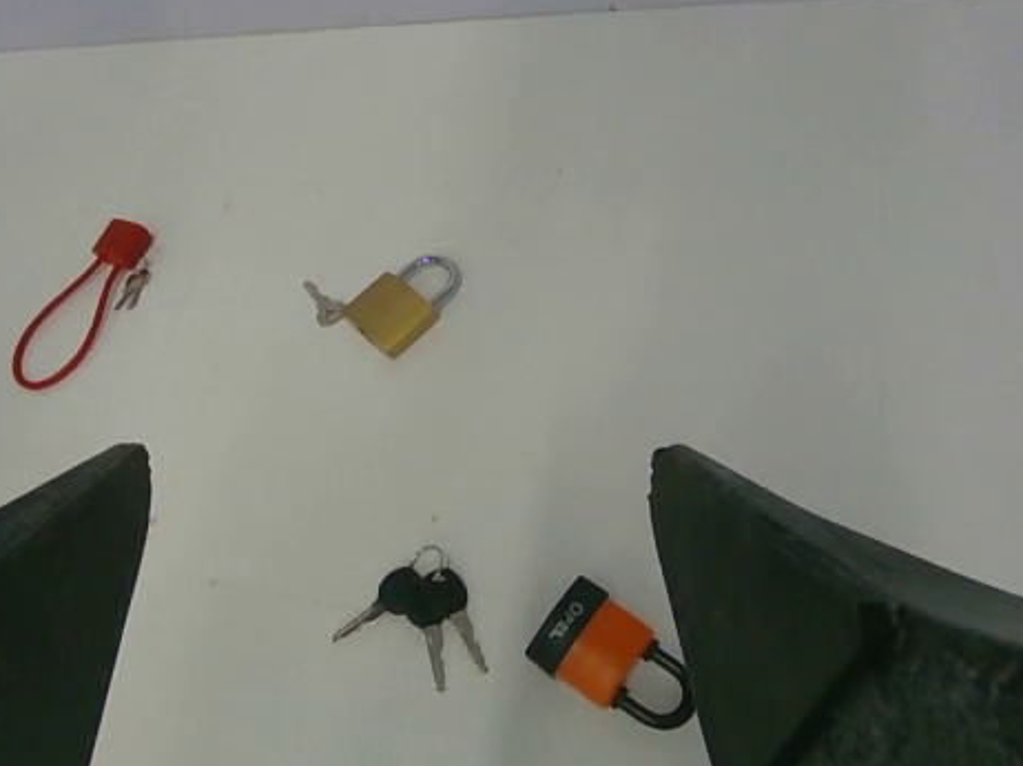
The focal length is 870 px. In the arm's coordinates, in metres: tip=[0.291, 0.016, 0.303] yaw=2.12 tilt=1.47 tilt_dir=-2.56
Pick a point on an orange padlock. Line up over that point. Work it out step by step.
Orange padlock: at (590, 643)
Spot straight below the gripper: (589, 754)
Offset right in the picture: about 0.007 m
Offset up in the picture: about 0.042 m
Picture right, in the arm's axes = (cos(yaw), sin(yaw)) = (cos(2.12), sin(2.12)) = (-0.522, 0.853)
Picture up, in the arm's axes = (-sin(yaw), cos(yaw)) = (-0.853, -0.522)
Move = offset right * picture right + offset up * picture up = 0.007 * (-0.522, 0.853) + 0.042 * (-0.853, -0.522) = (-0.039, -0.016) m
Goal = tip + move = (0.291, 0.016) + (-0.039, -0.016) = (0.252, 0.000) m
Length of the move = sqrt((-0.039)^2 + (-0.016)^2) = 0.042 m
Lined up before the move (within 0.02 m)? 0.042 >= 0.02, so no
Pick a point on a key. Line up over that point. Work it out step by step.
Key: at (393, 594)
Spot straight below the gripper: (589, 754)
Offset right in the picture: about -0.091 m
Offset up in the picture: about 0.079 m
Picture right, in the arm's axes = (cos(yaw), sin(yaw)) = (cos(2.12), sin(2.12)) = (-0.522, 0.853)
Picture up, in the arm's axes = (-sin(yaw), cos(yaw)) = (-0.853, -0.522)
Move = offset right * picture right + offset up * picture up = -0.091 * (-0.522, 0.853) + 0.079 * (-0.853, -0.522) = (-0.020, -0.119) m
Goal = tip + move = (0.291, 0.016) + (-0.020, -0.119) = (0.271, -0.103) m
Length of the move = sqrt((-0.020)^2 + (-0.119)^2) = 0.121 m
Lined up before the move (within 0.02 m)? 0.121 >= 0.02, so no
